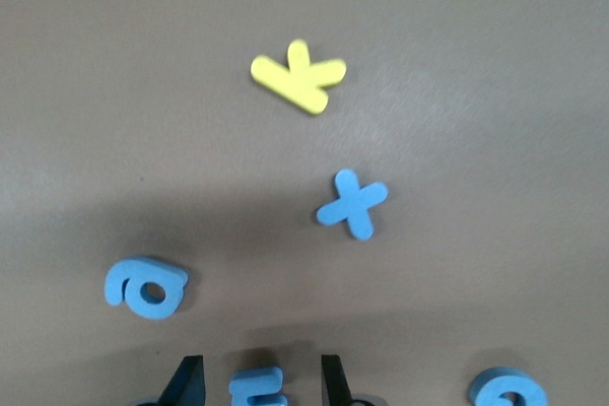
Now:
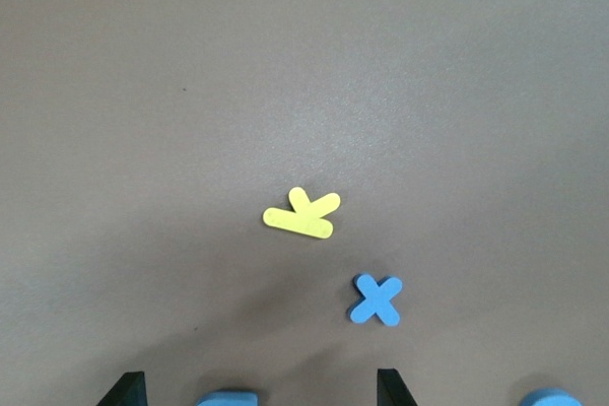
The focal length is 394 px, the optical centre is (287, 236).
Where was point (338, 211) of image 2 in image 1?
[340, 89]
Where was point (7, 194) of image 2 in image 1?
out of view
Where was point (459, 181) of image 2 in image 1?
[492, 96]
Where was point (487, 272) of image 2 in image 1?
[489, 215]
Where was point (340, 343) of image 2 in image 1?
[297, 244]
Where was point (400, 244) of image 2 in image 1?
[400, 150]
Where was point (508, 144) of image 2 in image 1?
[565, 70]
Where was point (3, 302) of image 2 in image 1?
out of view
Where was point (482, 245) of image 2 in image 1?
[494, 181]
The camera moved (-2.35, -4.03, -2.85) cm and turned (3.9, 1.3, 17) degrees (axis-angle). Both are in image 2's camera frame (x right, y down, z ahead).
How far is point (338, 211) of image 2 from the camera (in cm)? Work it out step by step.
In image 1: (340, 89)
Lens distortion: small
Corrected for the turn = (340, 89) rotated by (-3.9, -1.3, -17) degrees = (290, 111)
Disparity in y = 111 - 211 = -100 px
Pixels from centre = 111 - 236 = -125 px
Depth = (focal length · move down - pixels from centre · move ahead) / disparity = (394 · (-4.03) - (-125) · (-2.85)) / (-100) = (-1587.82 - 356.25) / (-100) = -1944.07 / (-100) = 19.4 cm
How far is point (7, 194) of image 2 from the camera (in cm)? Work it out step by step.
In image 1: out of view, so can't triangulate
Estimated depth ≈ 18.6 cm
